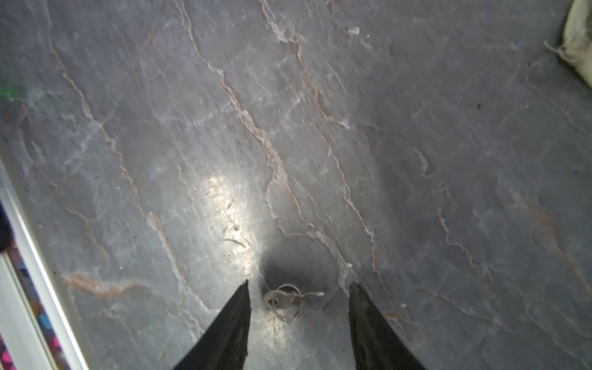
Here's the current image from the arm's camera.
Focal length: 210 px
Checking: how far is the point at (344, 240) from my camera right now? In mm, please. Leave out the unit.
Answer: 108
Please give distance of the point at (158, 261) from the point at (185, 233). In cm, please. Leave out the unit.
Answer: 2.1
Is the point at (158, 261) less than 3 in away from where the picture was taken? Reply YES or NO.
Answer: NO
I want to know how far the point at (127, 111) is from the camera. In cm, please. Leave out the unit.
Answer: 11.0
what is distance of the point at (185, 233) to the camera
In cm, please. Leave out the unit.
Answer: 11.1
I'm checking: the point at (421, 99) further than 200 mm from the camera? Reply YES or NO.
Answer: NO
